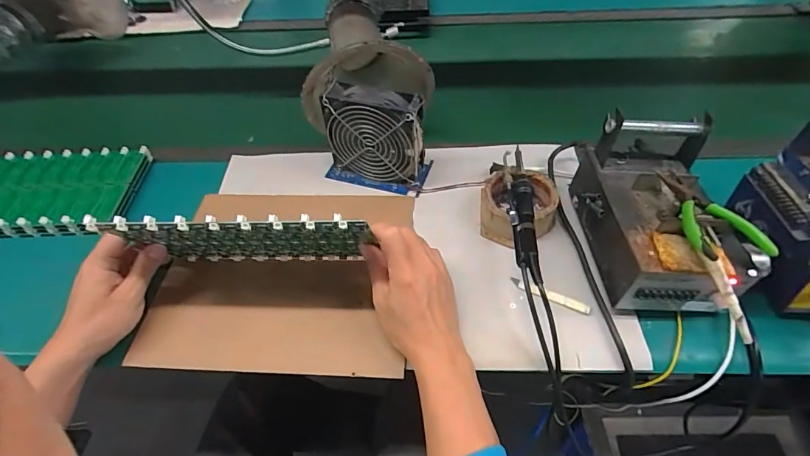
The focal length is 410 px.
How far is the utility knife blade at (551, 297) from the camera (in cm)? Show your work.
Endpoints: (511, 280), (590, 311)
Physical size ~ 9.1 cm
Size in the image = sqrt((590 - 511)**2 + (311 - 280)**2) = 85 px
Distance from the camera = focal length * physical size / size in the image = 410 * 9.1 / 85 = 43.9 cm
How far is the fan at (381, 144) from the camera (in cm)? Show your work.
Endpoints: (374, 87), (374, 188)
Physical size ~ 13.1 cm
Size in the image = 188 - 87 = 101 px
Distance from the camera = focal length * physical size / size in the image = 410 * 13.1 / 101 = 53.2 cm
